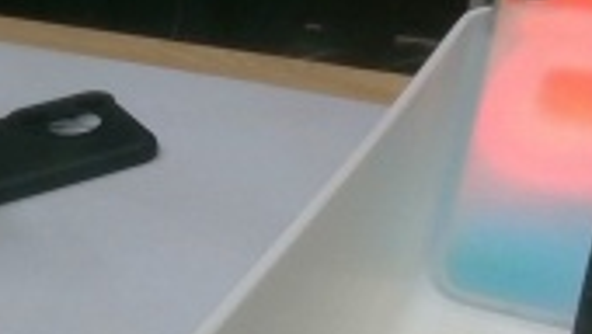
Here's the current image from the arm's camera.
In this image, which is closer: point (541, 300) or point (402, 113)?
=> point (402, 113)
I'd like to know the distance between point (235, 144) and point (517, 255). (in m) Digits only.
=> 0.168
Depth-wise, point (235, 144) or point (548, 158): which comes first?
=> point (548, 158)
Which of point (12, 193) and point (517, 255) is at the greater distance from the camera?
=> point (12, 193)
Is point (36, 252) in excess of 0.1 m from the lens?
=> Yes
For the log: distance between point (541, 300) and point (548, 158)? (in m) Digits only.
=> 0.051
